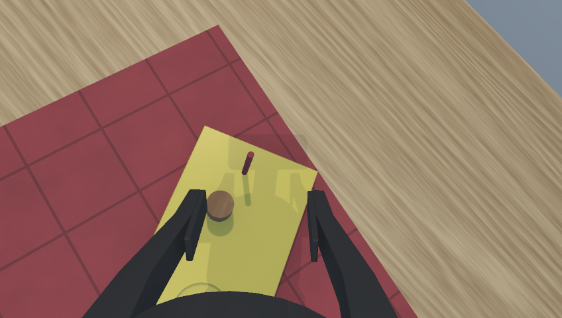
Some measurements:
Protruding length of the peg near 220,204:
20 mm
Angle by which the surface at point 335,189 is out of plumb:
89 deg
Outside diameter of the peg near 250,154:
4 mm
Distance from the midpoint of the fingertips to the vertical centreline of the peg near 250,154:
48 mm
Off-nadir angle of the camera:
19 deg
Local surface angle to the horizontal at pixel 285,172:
0 deg
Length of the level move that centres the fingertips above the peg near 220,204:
22 mm
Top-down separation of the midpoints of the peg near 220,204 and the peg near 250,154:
33 mm
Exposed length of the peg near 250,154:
47 mm
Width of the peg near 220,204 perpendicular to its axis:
19 mm
